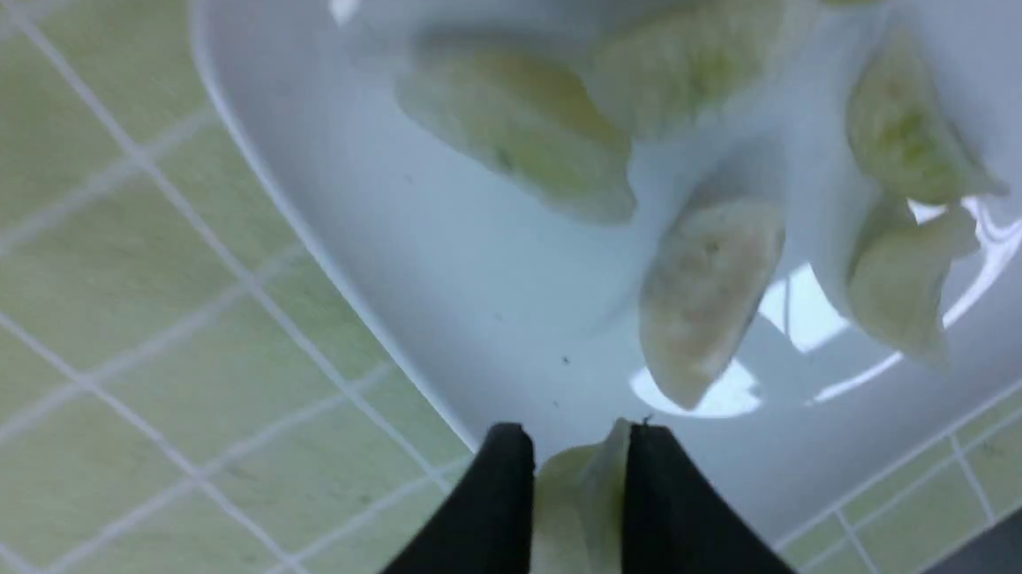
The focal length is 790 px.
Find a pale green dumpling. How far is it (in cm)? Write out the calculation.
Location: (909, 150)
Edges: (860, 166), (944, 113)
Span in pixels = √((944 − 860)² + (166 − 113)²) = 99 px
Physical span ≈ 2.7 cm
Depth = focal length × physical span / span in pixels = 790 × 2.7 / 99 = 21.5 cm
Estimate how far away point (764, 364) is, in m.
0.240
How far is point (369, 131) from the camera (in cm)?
18.4
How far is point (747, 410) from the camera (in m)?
0.243
